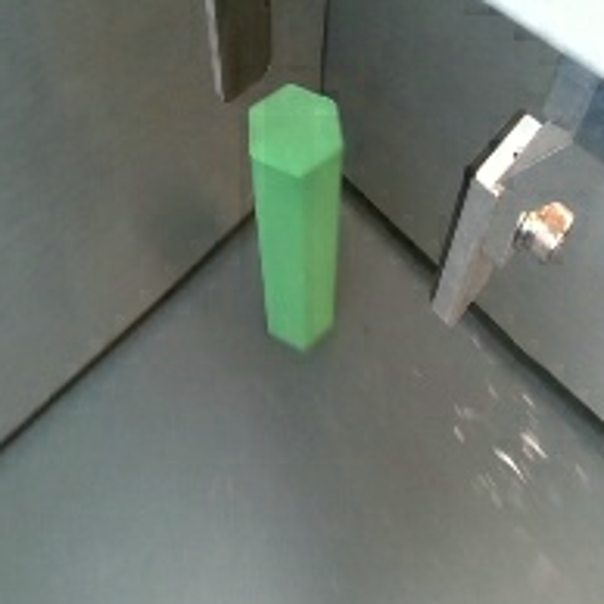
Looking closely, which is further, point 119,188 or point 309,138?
point 119,188

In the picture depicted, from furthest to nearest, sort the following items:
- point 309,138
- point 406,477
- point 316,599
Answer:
point 406,477, point 316,599, point 309,138

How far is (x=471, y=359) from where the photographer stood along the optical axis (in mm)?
263

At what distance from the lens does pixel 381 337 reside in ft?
0.882

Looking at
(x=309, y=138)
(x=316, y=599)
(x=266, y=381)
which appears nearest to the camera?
(x=309, y=138)

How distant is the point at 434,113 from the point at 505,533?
0.554ft

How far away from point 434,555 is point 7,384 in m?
0.211

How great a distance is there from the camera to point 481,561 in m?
0.221

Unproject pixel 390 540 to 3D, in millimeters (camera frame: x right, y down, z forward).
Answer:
(40, 81, 225)

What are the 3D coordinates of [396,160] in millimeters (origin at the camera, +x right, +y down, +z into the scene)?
(57, -64, 288)

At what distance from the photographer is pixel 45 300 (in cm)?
24.3

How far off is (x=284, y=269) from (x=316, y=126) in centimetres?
5.5

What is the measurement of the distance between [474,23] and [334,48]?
8.8 centimetres

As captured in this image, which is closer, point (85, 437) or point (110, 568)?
point (110, 568)

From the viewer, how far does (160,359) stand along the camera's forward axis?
265mm

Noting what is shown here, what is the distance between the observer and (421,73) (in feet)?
0.912

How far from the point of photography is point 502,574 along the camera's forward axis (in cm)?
21.8

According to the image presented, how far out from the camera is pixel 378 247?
0.968 feet

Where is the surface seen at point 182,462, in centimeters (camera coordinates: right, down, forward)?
(-5.8, 5.9, 24.2)

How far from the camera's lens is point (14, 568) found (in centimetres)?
22.2

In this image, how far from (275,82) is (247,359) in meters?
0.130

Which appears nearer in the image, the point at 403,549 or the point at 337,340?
the point at 403,549

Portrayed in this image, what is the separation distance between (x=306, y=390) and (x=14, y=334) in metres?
0.146
